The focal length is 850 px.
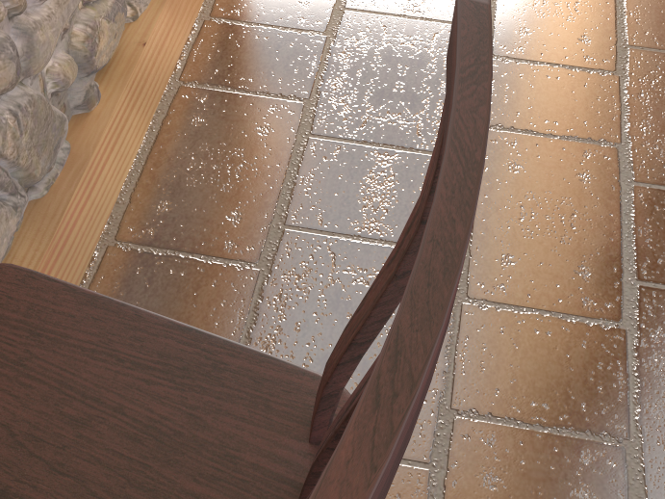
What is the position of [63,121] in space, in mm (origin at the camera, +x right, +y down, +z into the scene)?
(-560, -266, 1776)

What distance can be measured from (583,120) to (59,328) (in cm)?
171

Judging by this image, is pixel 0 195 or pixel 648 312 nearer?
pixel 0 195

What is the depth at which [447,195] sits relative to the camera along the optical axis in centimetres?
37

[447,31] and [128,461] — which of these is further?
[447,31]

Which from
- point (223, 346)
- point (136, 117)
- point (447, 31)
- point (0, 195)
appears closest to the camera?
point (223, 346)

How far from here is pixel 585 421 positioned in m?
1.73

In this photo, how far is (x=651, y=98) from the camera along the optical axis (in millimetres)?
2285

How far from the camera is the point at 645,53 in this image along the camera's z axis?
7.85 ft

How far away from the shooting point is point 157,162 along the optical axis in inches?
83.7

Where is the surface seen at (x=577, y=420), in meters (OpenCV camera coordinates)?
(0.50, 0.35, 1.74)

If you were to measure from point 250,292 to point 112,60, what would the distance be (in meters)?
0.66

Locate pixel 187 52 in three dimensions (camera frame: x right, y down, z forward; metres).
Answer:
(-0.40, -0.55, 2.36)

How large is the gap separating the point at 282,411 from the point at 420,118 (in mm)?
1526

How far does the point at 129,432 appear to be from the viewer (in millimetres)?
797

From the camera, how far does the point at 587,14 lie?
8.16 feet

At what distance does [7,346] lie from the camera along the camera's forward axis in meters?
0.85

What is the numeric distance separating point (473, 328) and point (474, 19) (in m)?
1.47

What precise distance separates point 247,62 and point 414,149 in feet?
1.79

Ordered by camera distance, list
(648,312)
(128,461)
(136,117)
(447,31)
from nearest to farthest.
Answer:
(128,461), (648,312), (136,117), (447,31)

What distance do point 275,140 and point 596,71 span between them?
916 millimetres

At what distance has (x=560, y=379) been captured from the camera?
1.79 meters

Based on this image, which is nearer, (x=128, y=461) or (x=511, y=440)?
(x=128, y=461)
